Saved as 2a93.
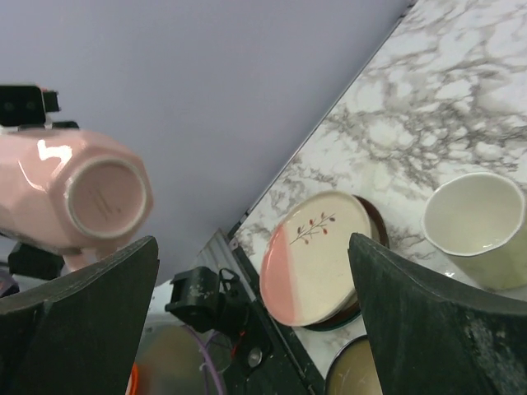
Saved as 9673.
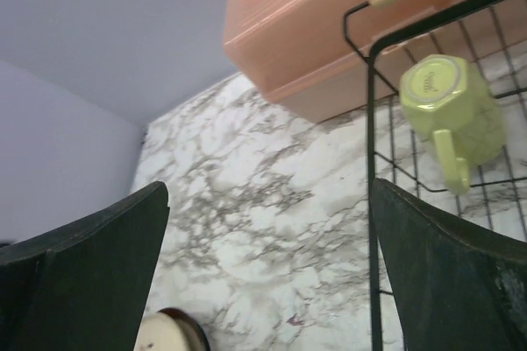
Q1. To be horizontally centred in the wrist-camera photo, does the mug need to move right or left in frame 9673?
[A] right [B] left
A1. B

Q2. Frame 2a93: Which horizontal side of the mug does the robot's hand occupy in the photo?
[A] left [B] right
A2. A

